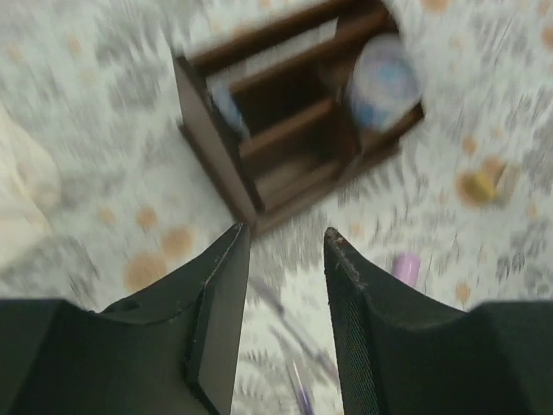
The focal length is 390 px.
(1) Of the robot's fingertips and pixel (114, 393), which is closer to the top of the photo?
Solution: the robot's fingertips
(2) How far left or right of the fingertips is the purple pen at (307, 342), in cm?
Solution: 2.0 cm to the right
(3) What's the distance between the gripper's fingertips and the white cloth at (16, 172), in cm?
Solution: 31.0 cm
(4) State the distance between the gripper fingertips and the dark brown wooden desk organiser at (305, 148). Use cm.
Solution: 26.5 cm
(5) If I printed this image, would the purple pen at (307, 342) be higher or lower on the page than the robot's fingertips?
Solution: lower
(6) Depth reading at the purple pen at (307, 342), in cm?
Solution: 37.3 cm
